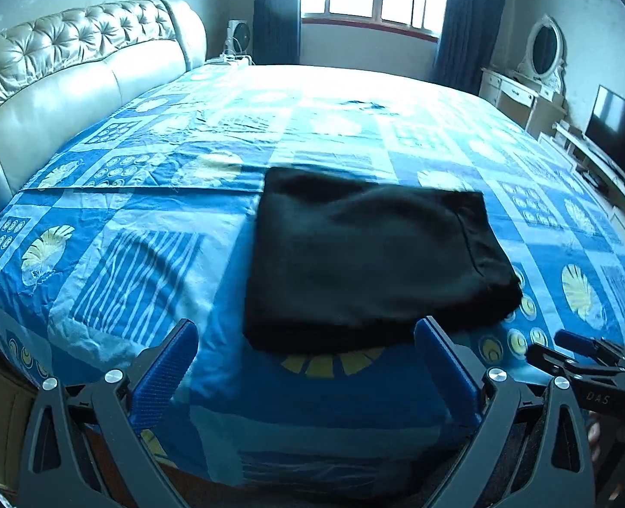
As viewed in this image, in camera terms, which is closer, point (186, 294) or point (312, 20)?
point (186, 294)

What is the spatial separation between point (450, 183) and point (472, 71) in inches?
113.09

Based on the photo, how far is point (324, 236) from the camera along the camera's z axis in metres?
0.260

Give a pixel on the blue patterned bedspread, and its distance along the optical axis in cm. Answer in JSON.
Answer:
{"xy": [142, 234], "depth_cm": 29.6}

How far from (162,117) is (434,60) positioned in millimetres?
2791

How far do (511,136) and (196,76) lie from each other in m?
1.428

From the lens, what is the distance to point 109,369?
184mm

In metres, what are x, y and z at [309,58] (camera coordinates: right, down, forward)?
(-0.024, -2.050, 2.240)

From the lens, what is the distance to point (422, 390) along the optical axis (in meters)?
0.193

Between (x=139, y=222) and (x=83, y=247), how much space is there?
0.319 ft

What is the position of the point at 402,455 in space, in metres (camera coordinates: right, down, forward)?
(0.084, 0.185, 0.182)

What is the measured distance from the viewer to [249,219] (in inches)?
12.83

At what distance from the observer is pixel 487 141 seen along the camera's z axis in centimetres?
62.7

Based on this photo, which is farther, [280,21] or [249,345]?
[280,21]

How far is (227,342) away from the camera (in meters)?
0.214

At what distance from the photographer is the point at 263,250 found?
245 mm

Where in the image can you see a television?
(621, 125)

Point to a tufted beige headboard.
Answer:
[48,79]

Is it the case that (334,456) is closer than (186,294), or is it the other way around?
(334,456)

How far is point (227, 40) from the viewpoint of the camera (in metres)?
1.651
